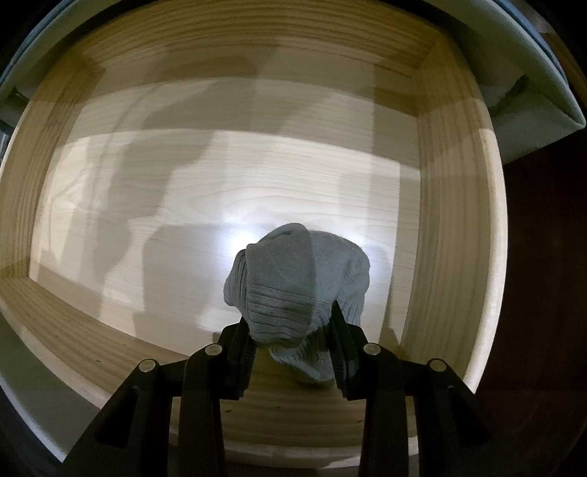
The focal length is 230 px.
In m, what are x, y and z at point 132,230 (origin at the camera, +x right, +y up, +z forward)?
(-0.101, 0.007, 0.118)

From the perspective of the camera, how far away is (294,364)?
0.296ft

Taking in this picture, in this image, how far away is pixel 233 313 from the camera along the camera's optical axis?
11.7 centimetres

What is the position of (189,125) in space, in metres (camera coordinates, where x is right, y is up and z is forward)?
(-0.068, 0.076, 0.127)

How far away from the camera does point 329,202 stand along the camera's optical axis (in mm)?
125

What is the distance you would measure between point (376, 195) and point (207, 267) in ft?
0.34

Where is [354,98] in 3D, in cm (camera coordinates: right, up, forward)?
(4.3, 9.9, 13.4)

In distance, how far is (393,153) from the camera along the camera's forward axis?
130 millimetres

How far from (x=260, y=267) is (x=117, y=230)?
10.8 cm

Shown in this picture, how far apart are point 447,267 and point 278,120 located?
0.13 meters

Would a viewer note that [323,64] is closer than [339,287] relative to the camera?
No

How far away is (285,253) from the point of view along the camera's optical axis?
0.09 meters

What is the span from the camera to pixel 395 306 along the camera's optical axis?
12.2 cm

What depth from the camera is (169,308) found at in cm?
11.5

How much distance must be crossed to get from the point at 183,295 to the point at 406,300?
0.432 feet

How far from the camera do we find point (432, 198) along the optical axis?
4.89 inches

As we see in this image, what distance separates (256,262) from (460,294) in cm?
9.8

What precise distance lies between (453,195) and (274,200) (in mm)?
102

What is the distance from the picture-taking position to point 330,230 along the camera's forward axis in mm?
123
